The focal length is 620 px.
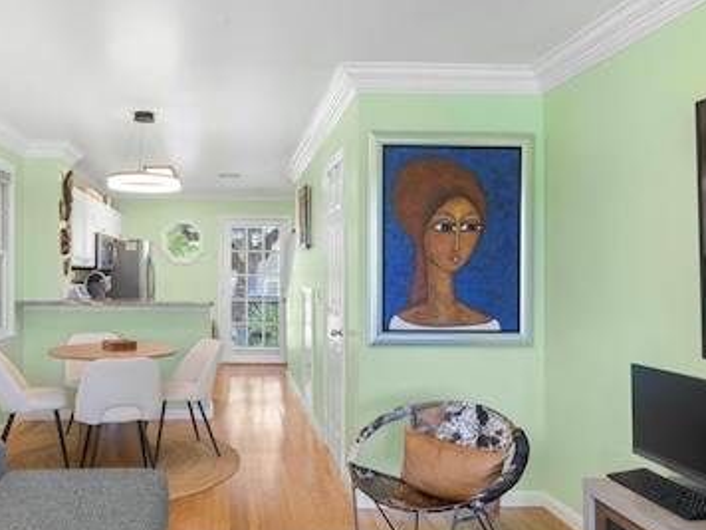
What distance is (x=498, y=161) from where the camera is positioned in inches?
141

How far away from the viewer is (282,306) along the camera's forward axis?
28.8 feet

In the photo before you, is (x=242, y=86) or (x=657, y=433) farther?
(x=242, y=86)

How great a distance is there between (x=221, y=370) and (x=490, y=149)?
5545 mm

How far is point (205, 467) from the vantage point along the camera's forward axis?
4021 millimetres

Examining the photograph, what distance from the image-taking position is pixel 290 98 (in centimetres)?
400

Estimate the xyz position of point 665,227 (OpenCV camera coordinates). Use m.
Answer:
(1.22, -0.15, 2.64)

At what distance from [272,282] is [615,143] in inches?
253

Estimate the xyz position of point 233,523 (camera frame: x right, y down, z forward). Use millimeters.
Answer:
(-632, 1344, 3161)

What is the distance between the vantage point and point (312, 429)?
5.15 meters

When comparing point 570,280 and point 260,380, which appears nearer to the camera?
point 570,280

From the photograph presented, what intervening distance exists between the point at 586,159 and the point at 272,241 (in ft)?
20.1

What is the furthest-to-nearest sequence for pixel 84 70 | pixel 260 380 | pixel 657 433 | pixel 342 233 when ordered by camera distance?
pixel 260 380 > pixel 342 233 > pixel 84 70 > pixel 657 433

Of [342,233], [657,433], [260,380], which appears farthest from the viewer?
[260,380]

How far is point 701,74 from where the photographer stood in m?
2.49

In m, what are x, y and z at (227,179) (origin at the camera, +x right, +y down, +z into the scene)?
(-1.53, -1.02, 7.33)

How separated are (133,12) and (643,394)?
255 centimetres

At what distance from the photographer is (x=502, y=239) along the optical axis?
357 centimetres

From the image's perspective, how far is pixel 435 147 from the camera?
352 cm

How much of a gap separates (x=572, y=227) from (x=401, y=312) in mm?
968

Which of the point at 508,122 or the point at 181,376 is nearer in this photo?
the point at 508,122

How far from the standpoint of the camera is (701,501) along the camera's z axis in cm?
218

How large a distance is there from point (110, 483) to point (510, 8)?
261 cm
